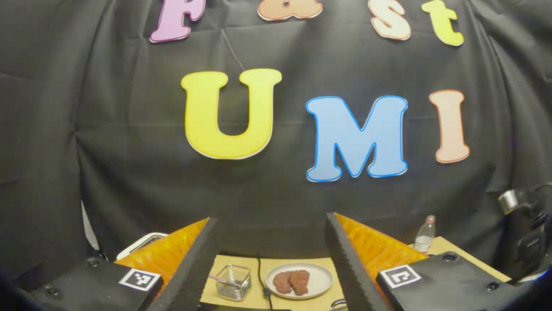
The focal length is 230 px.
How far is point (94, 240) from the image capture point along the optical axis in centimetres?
81.6

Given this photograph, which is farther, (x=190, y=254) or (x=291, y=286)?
(x=291, y=286)

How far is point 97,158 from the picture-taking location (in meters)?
0.741

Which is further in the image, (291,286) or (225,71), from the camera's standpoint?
(225,71)

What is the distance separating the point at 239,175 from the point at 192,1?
2.770 feet

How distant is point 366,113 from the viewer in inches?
29.24

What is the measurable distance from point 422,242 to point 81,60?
1550 millimetres

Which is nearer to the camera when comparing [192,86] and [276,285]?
[276,285]

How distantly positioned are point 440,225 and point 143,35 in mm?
1615

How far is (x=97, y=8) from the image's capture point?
623mm

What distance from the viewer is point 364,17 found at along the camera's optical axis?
68.7 centimetres

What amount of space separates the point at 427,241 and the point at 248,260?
0.649 m

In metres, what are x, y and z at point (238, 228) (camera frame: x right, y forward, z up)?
(-0.137, 0.814, -0.314)

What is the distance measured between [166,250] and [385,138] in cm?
79.7

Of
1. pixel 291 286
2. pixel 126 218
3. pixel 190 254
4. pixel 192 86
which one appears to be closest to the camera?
pixel 190 254

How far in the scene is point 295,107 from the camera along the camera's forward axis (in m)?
0.731

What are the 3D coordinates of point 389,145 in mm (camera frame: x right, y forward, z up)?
(409, 760, 25)

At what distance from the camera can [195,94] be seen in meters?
0.720

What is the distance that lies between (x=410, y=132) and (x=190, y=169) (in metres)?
0.810

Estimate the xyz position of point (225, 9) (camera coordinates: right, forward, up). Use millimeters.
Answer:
(-196, 710, 640)

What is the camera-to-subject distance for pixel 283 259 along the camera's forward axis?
2.720ft

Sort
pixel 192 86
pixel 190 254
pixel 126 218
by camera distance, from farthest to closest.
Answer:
pixel 126 218, pixel 192 86, pixel 190 254

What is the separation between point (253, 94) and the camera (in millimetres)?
722
